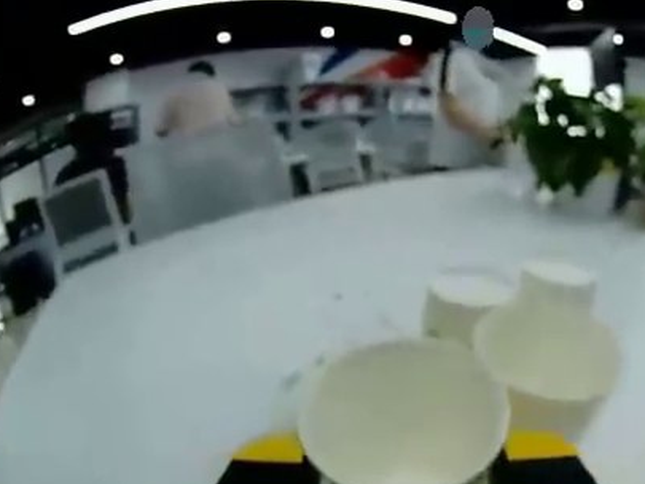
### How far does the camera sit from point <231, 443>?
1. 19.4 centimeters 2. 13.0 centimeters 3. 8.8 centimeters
1

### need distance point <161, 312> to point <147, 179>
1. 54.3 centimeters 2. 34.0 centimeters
1

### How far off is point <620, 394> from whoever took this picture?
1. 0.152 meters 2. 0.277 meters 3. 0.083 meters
1

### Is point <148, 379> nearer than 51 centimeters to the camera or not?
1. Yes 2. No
1

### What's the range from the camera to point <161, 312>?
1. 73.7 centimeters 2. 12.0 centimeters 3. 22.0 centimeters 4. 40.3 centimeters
4

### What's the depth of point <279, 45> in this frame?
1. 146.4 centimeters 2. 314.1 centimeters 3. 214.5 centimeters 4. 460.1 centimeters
4

